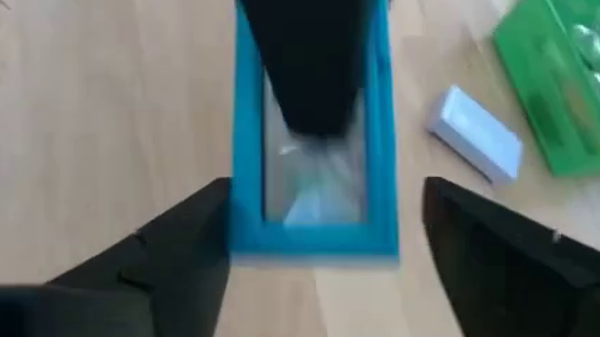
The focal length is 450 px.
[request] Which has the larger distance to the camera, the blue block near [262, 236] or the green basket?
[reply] The green basket.
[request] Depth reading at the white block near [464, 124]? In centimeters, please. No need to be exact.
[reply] About 28 centimeters.
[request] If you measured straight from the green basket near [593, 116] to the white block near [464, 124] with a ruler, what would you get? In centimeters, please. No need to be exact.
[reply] About 9 centimeters.
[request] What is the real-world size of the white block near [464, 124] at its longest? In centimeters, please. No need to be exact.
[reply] About 6 centimeters.
